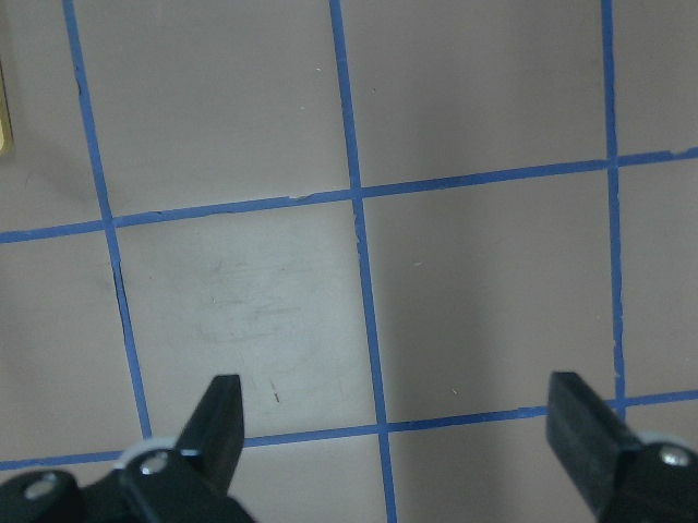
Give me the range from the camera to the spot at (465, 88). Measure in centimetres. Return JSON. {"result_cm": 46.1}
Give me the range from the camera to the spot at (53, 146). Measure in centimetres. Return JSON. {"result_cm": 47.4}
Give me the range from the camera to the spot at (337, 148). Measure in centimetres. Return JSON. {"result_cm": 47.1}
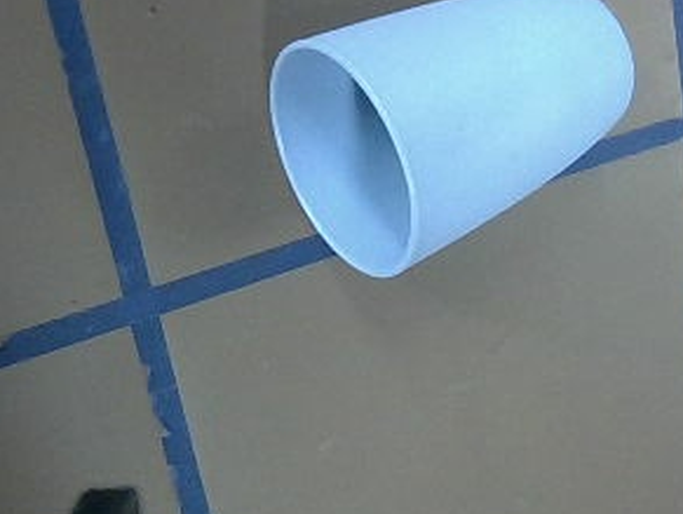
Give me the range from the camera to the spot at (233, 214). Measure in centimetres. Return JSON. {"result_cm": 37.1}
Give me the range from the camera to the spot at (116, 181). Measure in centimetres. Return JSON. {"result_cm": 35.1}
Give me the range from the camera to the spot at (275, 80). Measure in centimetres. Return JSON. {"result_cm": 34.1}
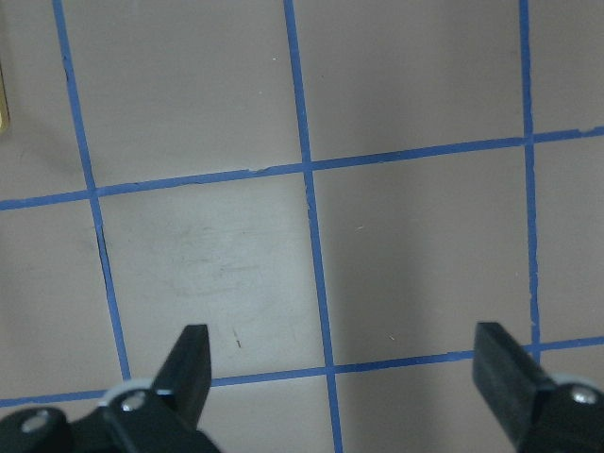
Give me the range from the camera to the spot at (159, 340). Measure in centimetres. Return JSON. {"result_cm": 51.1}
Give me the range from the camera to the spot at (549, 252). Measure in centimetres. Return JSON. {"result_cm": 48.9}
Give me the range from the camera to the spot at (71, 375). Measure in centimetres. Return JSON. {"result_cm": 51.9}
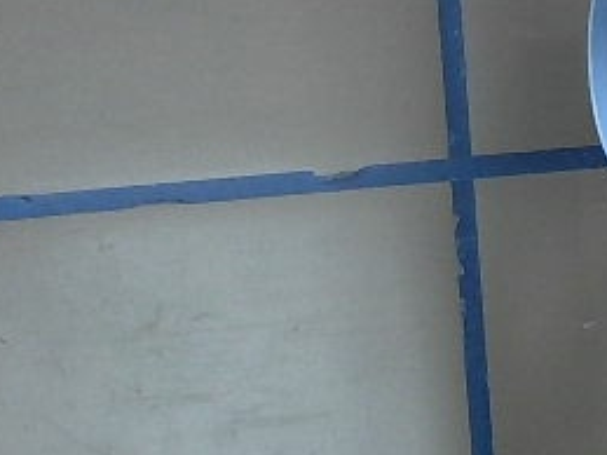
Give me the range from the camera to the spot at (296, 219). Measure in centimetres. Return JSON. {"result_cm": 47.8}
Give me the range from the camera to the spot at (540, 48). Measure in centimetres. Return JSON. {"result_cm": 46.0}
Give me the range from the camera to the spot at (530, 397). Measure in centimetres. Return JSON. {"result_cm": 47.7}
